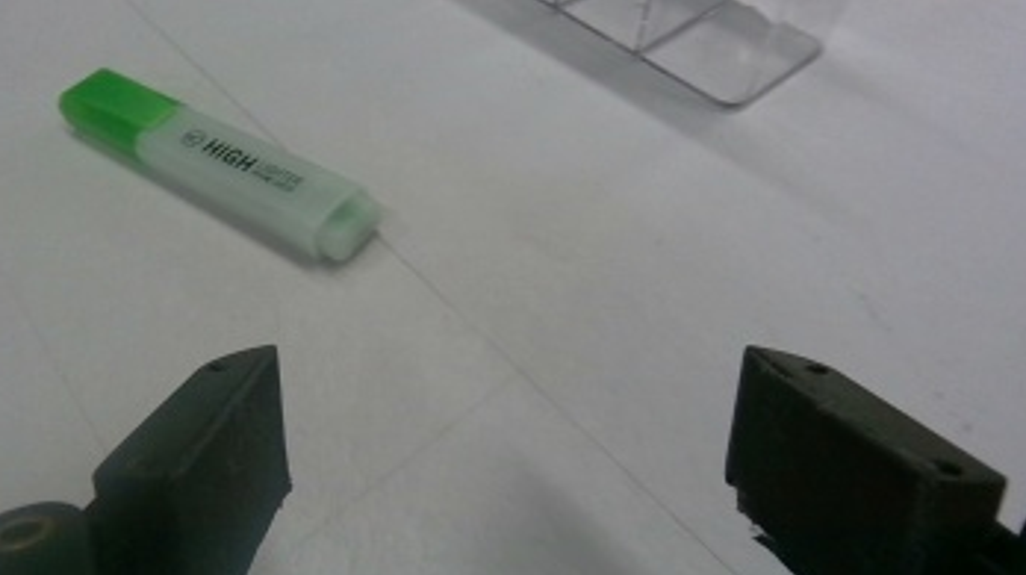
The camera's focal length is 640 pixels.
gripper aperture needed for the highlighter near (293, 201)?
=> around 2.5 centimetres
